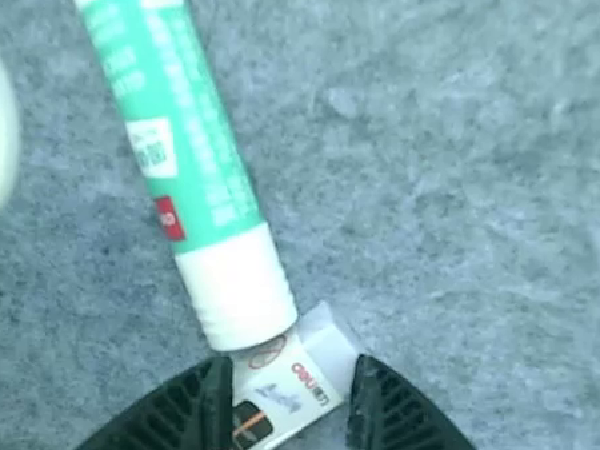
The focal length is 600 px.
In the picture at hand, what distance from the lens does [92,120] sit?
130 millimetres

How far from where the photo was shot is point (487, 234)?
12.5 centimetres

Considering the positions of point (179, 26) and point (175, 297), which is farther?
point (175, 297)

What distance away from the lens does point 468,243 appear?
126mm

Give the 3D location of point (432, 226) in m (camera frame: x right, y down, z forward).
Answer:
(0.027, 0.000, 0.126)

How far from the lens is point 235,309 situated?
0.116 meters

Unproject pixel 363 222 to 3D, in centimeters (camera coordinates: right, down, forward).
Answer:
(1.3, -0.1, 12.8)

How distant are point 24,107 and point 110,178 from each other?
2.4 centimetres

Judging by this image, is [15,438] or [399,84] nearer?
[399,84]

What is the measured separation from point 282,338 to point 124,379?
0.042m

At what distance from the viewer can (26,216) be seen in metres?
0.136

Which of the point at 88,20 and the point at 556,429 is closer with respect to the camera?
the point at 88,20

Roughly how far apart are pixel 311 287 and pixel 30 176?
0.222ft

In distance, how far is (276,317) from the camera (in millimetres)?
118

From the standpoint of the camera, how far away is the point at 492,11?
11.7cm

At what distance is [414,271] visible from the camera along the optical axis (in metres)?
0.128

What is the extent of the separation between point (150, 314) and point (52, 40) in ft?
0.205
